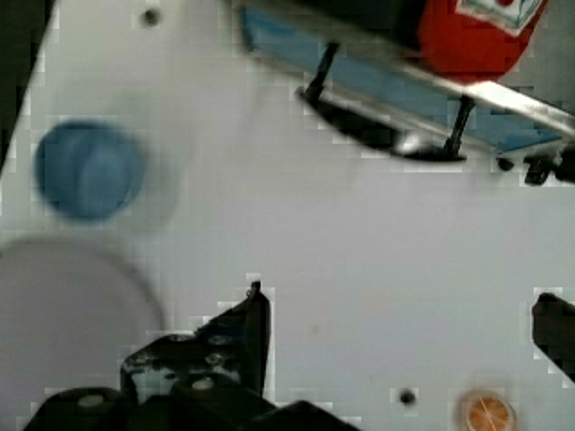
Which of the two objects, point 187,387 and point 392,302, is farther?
point 392,302

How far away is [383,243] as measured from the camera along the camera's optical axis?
560 millimetres

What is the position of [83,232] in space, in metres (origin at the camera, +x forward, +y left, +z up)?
(0.534, 0.196, -0.016)

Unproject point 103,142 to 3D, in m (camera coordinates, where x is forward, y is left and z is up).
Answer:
(0.537, 0.179, 0.071)

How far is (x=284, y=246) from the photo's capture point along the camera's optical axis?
556 millimetres

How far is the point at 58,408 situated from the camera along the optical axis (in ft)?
0.309

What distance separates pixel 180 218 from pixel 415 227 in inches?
9.32

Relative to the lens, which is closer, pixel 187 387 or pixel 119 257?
pixel 187 387

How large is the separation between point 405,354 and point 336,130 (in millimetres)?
234

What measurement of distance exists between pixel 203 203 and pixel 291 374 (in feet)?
0.617

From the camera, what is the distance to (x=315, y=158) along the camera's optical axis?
557mm

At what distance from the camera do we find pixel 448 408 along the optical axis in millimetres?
540

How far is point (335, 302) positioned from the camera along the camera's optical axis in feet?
1.816

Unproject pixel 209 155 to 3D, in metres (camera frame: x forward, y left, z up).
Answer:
(0.541, 0.077, 0.059)

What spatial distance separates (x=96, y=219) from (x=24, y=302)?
104 mm

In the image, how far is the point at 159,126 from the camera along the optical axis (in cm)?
53.7

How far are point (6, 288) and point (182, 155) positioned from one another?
8.33 inches

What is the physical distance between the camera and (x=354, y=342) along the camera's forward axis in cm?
54.5

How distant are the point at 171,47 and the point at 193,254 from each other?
20.3cm

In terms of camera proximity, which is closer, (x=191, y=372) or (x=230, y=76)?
(x=191, y=372)

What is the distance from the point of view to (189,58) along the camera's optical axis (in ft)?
1.765
